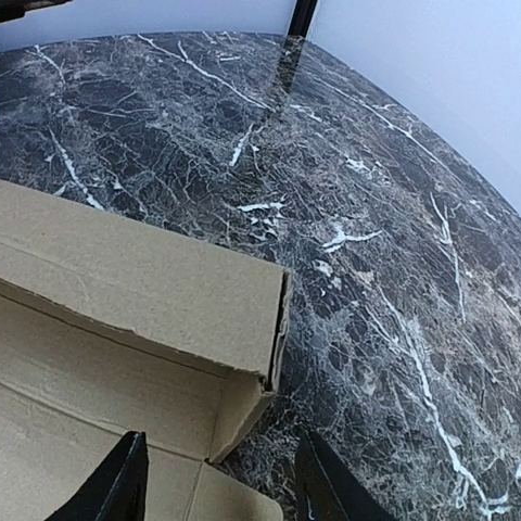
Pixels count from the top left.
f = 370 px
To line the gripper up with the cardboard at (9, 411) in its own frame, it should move 111 mm left and 52 mm down.
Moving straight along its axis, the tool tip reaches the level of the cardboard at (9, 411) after 49 mm.
